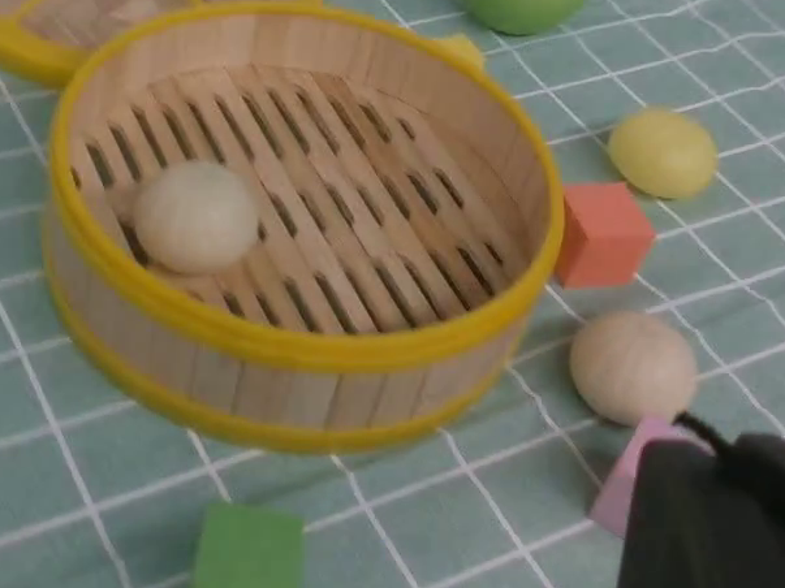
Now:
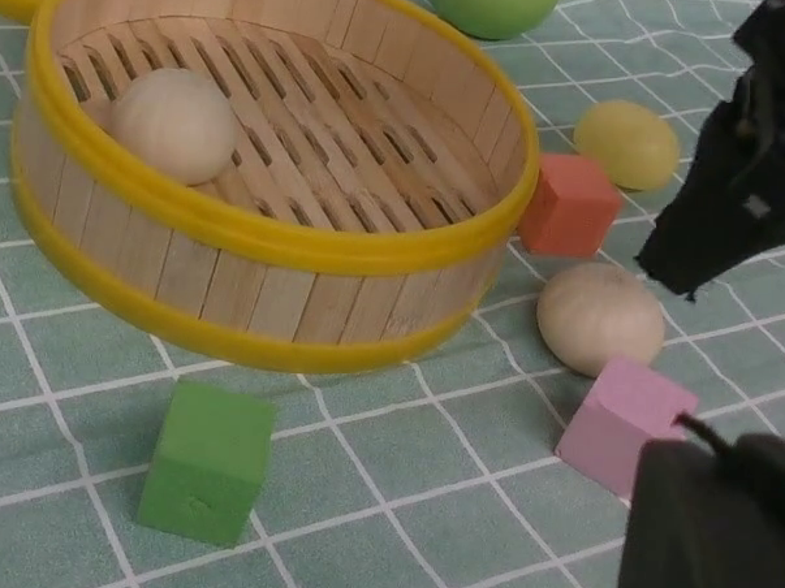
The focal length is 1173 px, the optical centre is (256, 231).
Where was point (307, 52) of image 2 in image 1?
[331, 93]
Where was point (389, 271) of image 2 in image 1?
[412, 364]
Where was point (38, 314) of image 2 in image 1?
[77, 419]
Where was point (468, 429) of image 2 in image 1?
[500, 499]
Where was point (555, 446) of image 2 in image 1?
[589, 509]
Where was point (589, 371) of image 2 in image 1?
[623, 420]
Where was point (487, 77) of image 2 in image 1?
[511, 119]
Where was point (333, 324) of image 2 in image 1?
[361, 411]
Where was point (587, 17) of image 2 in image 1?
out of view
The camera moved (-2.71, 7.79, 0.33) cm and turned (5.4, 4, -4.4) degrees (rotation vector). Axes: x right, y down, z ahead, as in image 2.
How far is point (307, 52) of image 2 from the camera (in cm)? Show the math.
In image 1: (331, 93)
Lens distortion: small
With the camera's turn undone = (331, 93) rotated by (-5.4, -4, 4.4) degrees = (255, 207)
Shift in y = 207 - 52 = 155 px
Pixels from centre = 207 - 231 = -24 px
Depth = (focal length * move down - pixels from centre * move ahead) / shift = (1173 * 7.79 - (-24) * 0.33) / 155 = (9137.67 - (-7.92)) / 155 = 9145.59 / 155 = 59.0 cm
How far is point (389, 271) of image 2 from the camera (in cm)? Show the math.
In image 1: (412, 364)
Lens distortion: small
With the camera's turn undone = (412, 364) rotated by (-5.4, -4, 4.4) degrees = (316, 485)
Shift in y = 485 - 271 = 214 px
Pixels from centre = 485 - 231 = 254 px
Depth = (focal length * move down - pixels from centre * move ahead) / shift = (1173 * 7.79 - 254 * 0.33) / 214 = (9137.67 - 83.82) / 214 = 9053.85 / 214 = 42.3 cm
